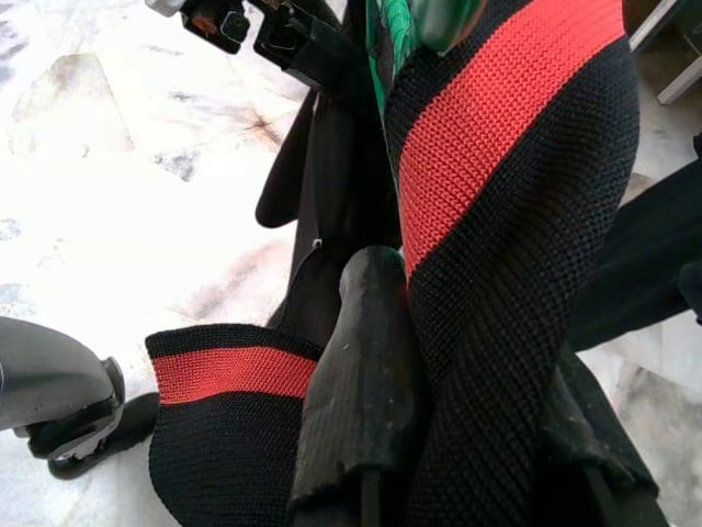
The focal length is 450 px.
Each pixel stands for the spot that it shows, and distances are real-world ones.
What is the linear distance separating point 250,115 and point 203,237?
358 mm

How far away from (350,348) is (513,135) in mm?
37

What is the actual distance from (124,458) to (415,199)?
848 millimetres

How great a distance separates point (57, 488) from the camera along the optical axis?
704mm

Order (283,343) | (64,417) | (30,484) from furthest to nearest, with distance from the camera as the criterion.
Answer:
(30,484) > (64,417) > (283,343)

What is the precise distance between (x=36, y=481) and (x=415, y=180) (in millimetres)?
890

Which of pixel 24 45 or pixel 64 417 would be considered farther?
pixel 24 45

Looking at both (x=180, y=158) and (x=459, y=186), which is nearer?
(x=459, y=186)

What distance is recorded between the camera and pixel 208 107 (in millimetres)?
1094

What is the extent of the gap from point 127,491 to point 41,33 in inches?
42.74

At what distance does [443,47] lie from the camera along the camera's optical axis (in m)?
0.062

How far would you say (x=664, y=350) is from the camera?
3.446ft

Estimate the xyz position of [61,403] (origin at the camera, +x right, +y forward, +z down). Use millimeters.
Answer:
(-258, 398, 129)

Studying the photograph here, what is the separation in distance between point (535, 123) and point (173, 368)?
87 mm

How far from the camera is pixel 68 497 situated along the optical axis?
702 millimetres

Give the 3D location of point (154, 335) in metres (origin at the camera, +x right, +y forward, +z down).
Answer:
(-0.045, 0.102, 0.017)

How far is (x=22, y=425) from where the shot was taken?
0.392m

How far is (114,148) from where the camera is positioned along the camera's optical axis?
994mm

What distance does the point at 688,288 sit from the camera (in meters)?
0.522

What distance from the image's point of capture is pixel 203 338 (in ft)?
0.330

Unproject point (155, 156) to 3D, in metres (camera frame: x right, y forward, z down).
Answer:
(-0.441, 1.005, -0.234)

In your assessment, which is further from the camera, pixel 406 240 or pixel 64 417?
pixel 64 417

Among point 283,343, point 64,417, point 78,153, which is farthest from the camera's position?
point 78,153
